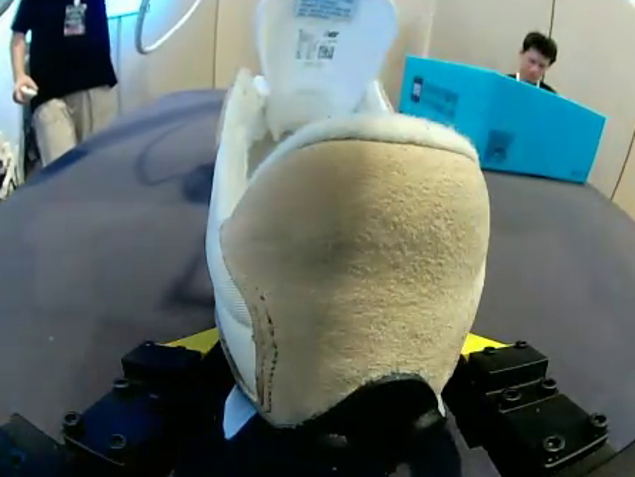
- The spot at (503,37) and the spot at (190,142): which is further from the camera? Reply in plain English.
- Of the two, the spot at (503,37) and the spot at (190,142), the farther is the spot at (503,37).
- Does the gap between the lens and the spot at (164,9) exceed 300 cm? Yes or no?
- no
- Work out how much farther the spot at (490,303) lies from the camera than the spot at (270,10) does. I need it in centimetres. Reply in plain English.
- The distance from the camera to the spot at (490,303) exceeds that to the spot at (270,10) by 5.5 cm.
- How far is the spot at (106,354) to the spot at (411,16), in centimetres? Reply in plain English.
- From the spot at (106,354) to the spot at (411,16) it is 196.8 cm.
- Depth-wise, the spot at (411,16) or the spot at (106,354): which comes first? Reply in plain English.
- Checking the spot at (411,16) against the spot at (106,354), the one with less depth is the spot at (106,354).
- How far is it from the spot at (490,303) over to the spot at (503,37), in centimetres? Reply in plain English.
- Measured in 3D, the distance from the spot at (490,303) to the spot at (503,37) is 198.0 cm.
